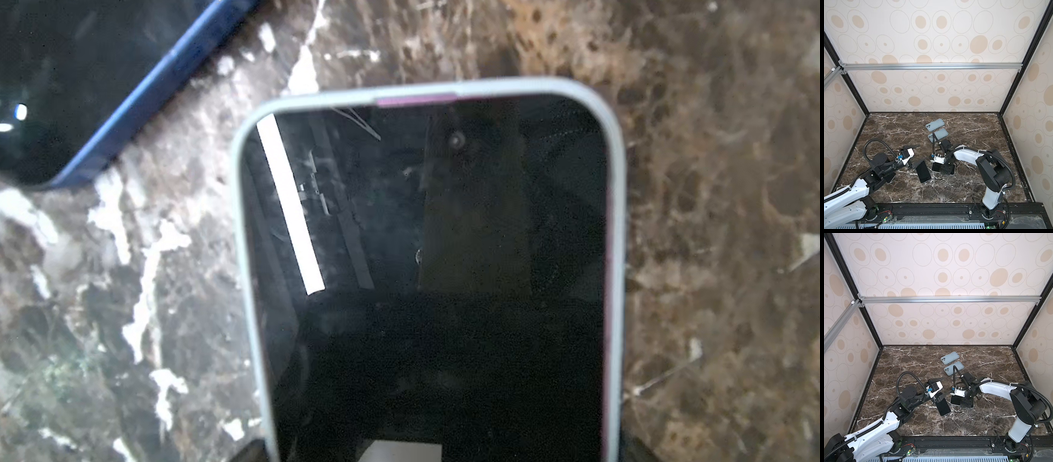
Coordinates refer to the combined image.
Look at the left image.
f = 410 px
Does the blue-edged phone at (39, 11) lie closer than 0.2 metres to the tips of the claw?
Yes.
